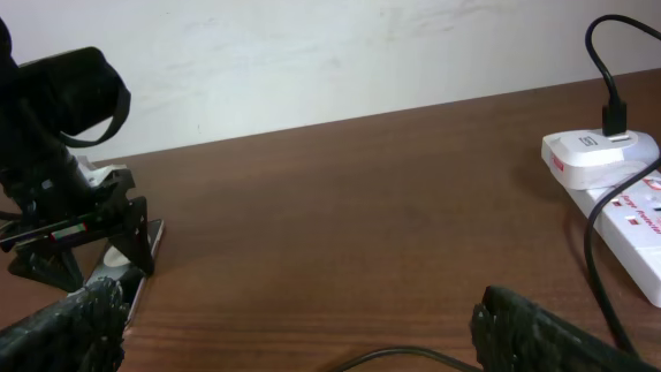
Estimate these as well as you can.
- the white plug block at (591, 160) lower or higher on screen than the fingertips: higher
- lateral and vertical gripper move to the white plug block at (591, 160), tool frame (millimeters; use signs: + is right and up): 234, -52
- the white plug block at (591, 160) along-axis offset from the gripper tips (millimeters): 206
